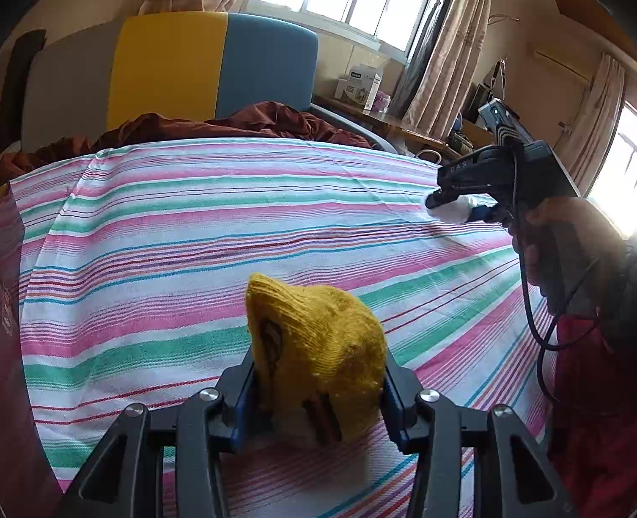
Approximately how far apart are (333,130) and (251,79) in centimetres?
38.8

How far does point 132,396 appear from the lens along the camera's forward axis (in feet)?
0.270

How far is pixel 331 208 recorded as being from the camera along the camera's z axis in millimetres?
253

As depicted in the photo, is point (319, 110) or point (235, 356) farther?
point (319, 110)

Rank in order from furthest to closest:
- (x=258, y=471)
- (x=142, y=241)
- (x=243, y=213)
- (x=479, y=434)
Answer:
1. (x=243, y=213)
2. (x=142, y=241)
3. (x=258, y=471)
4. (x=479, y=434)

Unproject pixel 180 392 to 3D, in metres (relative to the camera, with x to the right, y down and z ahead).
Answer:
(-0.063, 0.059, 0.094)

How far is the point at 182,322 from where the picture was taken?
0.397ft

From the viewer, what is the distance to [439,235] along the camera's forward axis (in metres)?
0.285

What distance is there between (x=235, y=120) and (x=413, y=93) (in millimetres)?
1505

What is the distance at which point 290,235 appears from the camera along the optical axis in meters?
0.203

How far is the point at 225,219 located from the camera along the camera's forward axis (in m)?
0.197

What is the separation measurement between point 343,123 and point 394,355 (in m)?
0.800

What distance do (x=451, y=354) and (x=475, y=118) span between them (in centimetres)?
258.4

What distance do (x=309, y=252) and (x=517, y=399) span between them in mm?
200

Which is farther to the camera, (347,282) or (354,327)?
(347,282)

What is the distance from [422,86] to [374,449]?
189.5cm

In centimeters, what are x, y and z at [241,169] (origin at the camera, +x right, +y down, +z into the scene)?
(-8.7, -10.2, 27.5)

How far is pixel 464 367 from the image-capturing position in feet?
0.477

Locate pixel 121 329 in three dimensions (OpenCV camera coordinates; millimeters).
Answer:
(-105, 35, 105)

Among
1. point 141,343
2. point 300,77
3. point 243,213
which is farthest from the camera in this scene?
point 300,77

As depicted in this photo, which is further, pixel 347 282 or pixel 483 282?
pixel 483 282

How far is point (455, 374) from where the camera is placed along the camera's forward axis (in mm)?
139

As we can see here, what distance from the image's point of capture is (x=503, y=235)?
1.269 feet
